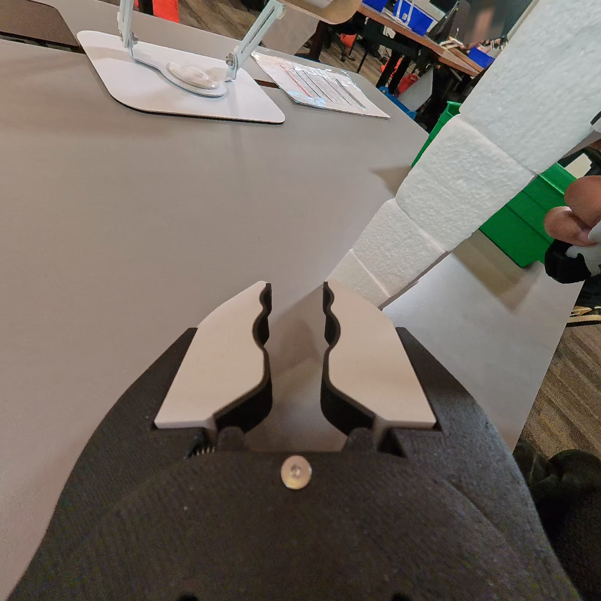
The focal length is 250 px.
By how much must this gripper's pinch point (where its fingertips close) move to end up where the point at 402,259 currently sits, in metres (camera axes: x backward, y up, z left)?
(-0.022, 0.017, -0.069)

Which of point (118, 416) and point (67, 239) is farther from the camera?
point (67, 239)

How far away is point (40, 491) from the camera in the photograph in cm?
10.9

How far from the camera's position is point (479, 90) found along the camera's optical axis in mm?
108

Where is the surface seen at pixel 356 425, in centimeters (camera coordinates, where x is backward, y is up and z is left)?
(-6.8, -3.4, -1.5)

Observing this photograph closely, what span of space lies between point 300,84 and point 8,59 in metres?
0.429

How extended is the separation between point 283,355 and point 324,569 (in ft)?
0.479

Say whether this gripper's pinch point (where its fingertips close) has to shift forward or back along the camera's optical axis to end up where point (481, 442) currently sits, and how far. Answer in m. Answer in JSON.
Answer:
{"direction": "back", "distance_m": 0.085}

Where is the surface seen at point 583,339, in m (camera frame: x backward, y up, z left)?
(-1.909, -0.295, -2.144)

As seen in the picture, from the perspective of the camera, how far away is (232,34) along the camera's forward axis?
2604 mm

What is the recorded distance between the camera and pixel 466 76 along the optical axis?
2757 millimetres

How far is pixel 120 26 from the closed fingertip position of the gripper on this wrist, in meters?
0.386

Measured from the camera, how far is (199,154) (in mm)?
270

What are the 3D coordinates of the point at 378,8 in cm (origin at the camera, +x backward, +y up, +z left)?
(-182.1, 210.8, -56.2)

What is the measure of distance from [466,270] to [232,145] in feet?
1.133

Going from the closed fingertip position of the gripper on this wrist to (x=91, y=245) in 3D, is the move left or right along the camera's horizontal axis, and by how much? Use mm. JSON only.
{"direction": "left", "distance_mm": 143}

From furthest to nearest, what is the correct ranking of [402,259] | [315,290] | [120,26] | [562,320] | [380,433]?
[562,320] > [120,26] > [315,290] > [402,259] > [380,433]

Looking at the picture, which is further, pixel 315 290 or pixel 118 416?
pixel 315 290

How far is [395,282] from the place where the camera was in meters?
0.177

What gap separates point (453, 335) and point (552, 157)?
198 mm

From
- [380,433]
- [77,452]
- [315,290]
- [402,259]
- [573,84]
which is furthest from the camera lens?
[315,290]

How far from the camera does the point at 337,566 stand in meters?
0.039

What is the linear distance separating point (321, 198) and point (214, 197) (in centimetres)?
13.2

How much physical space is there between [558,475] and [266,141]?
0.493m

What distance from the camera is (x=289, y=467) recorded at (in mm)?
52

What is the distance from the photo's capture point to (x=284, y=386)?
0.567ft

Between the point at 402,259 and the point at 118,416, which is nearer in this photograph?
the point at 118,416
